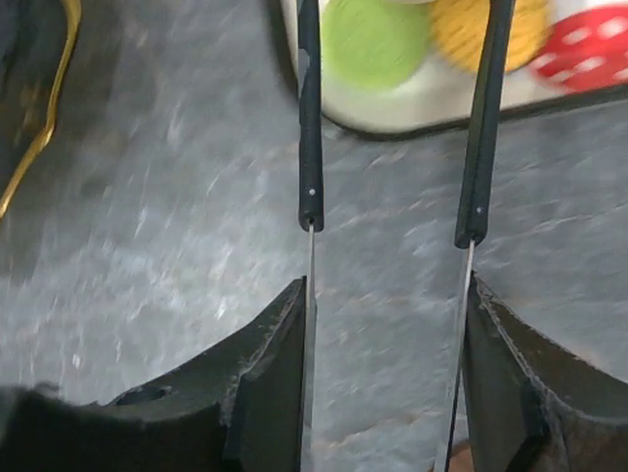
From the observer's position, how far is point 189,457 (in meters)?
0.061

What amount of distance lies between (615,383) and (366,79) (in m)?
0.168

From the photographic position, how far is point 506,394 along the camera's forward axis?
0.297 ft

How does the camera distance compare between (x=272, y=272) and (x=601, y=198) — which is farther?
(x=272, y=272)

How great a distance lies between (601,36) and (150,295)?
0.216 m

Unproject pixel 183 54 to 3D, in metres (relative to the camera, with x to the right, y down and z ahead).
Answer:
(-0.056, -0.079, 0.250)

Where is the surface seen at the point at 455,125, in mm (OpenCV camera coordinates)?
(56, -43, 212)

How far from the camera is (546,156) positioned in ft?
0.702

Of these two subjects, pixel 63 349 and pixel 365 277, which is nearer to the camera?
pixel 365 277

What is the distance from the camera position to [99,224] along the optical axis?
258 mm

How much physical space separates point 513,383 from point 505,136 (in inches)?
6.07

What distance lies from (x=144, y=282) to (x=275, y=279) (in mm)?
58

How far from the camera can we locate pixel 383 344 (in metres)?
0.228

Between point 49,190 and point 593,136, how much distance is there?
0.235m

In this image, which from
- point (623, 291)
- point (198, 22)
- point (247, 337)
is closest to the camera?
point (247, 337)

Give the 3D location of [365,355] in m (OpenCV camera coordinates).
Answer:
(0.022, 0.049, 0.230)

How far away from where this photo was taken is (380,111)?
22.0 centimetres

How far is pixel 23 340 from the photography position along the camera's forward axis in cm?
26.5

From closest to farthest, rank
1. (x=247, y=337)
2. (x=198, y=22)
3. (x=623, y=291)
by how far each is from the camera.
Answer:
(x=247, y=337) → (x=623, y=291) → (x=198, y=22)

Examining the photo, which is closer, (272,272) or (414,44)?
(414,44)

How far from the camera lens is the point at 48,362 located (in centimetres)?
26.2

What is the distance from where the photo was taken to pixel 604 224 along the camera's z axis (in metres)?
0.208

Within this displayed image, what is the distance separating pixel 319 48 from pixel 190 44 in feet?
0.413
